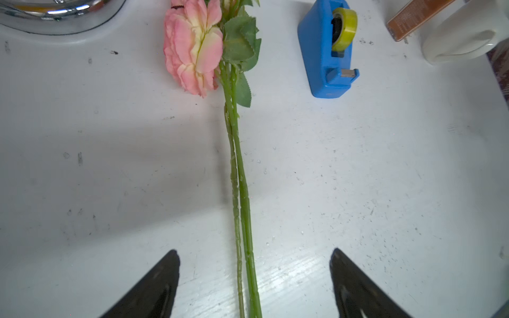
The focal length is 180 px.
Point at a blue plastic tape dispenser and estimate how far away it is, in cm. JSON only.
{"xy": [327, 27], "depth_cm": 23.0}
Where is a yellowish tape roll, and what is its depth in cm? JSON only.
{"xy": [347, 14], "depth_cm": 22.0}
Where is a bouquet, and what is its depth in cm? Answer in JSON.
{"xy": [213, 43], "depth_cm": 14.9}
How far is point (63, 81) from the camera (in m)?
0.173
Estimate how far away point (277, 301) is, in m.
0.193
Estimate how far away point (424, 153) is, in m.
0.308
